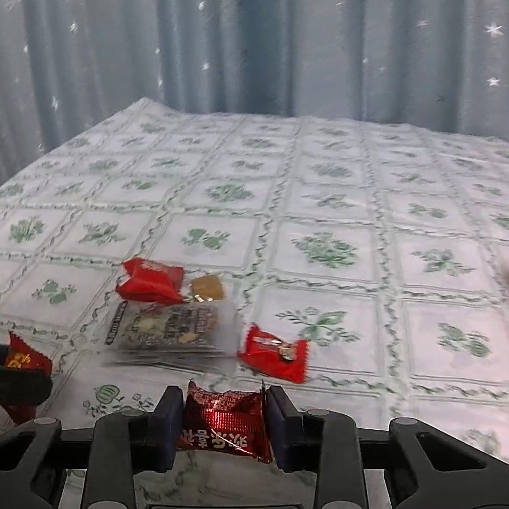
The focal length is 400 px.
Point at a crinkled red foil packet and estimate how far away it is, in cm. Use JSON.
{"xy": [225, 425], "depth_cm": 13.0}
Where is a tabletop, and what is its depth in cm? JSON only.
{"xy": [332, 207], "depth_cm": 36.7}
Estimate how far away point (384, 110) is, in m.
0.641
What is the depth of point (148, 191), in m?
0.411
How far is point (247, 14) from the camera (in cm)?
62.7
